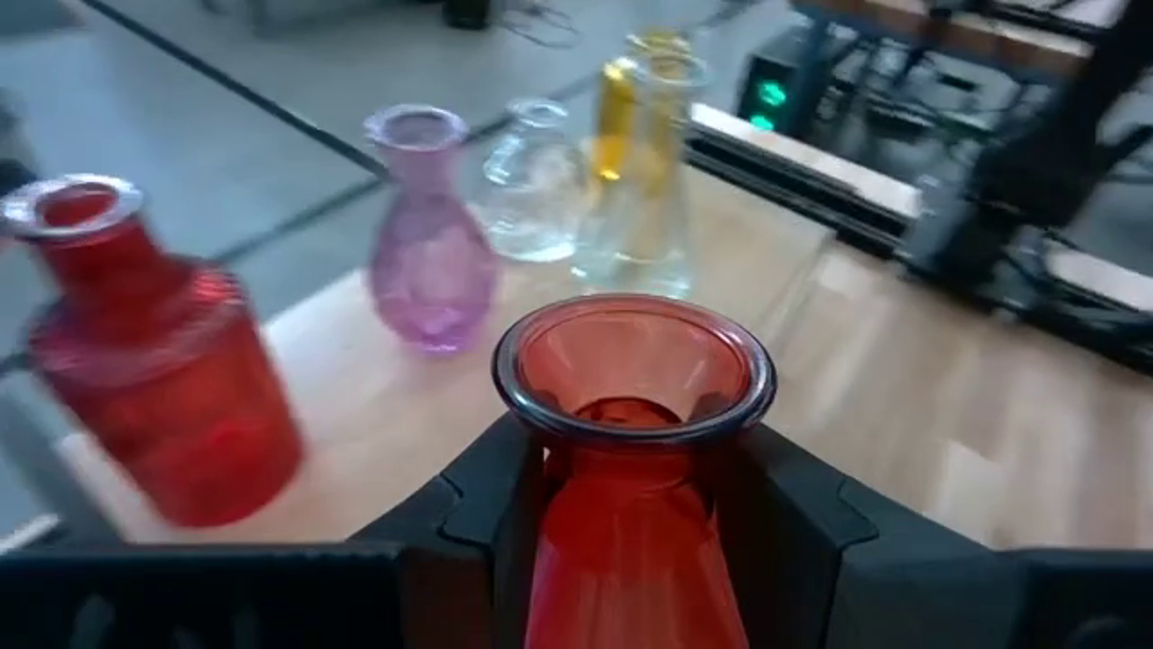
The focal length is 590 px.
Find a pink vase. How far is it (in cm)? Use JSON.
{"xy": [435, 258], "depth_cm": 24.9}
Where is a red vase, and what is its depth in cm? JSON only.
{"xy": [150, 359], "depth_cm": 16.8}
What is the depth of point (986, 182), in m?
0.522
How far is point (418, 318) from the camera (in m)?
0.257
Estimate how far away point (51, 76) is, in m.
2.393
